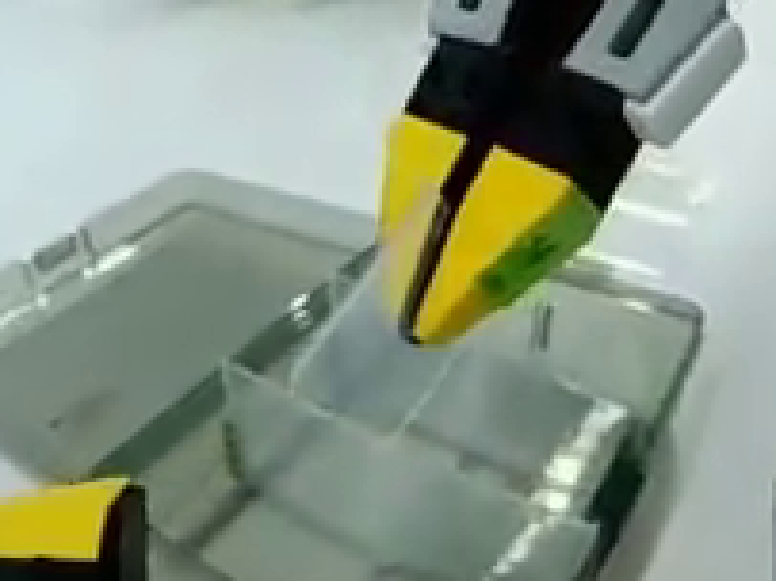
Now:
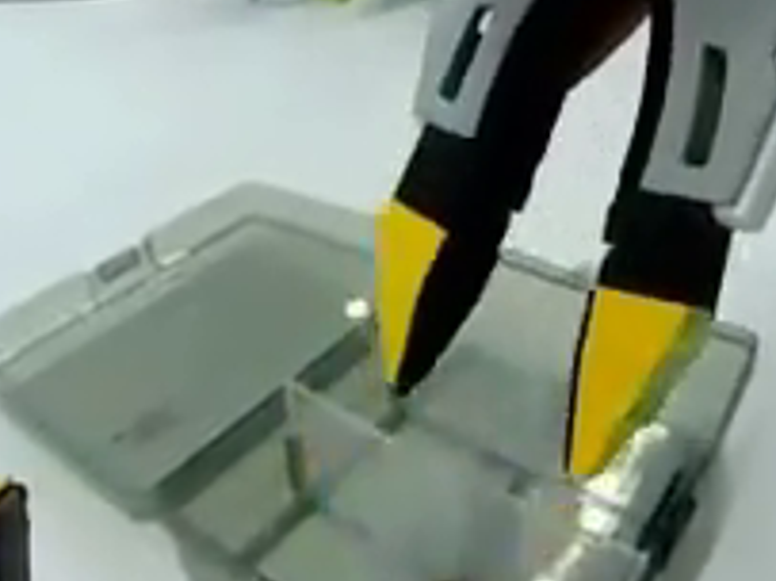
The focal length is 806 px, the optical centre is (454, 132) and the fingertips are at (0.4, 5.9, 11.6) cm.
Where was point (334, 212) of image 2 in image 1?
[272, 197]
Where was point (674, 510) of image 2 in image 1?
[621, 487]
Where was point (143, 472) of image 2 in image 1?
[78, 458]
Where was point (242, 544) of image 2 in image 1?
[182, 531]
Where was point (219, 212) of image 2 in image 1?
[157, 200]
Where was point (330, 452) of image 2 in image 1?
[270, 436]
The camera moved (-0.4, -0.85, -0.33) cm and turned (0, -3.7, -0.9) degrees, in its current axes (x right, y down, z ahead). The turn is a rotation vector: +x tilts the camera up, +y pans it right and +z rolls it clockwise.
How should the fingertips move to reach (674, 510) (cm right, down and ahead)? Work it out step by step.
Same point in image 1: (621, 487)
Lens distortion: too large to triangulate
Depth by eye: about 19.2 cm
Right of the camera: about 5.9 cm
Down from the camera: about 10.0 cm
Offset = (right, down, depth) - fingertips = (5.9, 10.0, 19.2) - (0.4, 5.9, 11.6) = (5.5, 4.1, 7.6) cm
Between the fingers? no
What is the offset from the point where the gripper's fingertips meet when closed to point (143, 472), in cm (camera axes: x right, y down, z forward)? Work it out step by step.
Same point in image 1: (78, 458)
Lens distortion: large, but it mostly cancels out here
Without the rotation = (78, 458) rotated by (0, 3.7, 0.9) degrees = (135, 444)
Disparity in y = 444 - 472 = -28 px
Pixels from centre = 444 - 132 = 312 px
Depth = (focal length * move down - pixels from centre * move ahead) / disparity = (806 * (-0.85) - 312 * (-0.33)) / (-28) = (-685.1 - (-102.96)) / (-28) = -582.14 / (-28) = 20.8 cm
Right of the camera: about -9.1 cm
Down from the camera: about 9.9 cm
Offset = (right, down, depth) - fingertips = (-9.1, 9.9, 20.8) - (0.4, 5.9, 11.6) = (-9.5, 4.0, 9.2) cm
Between the fingers? no
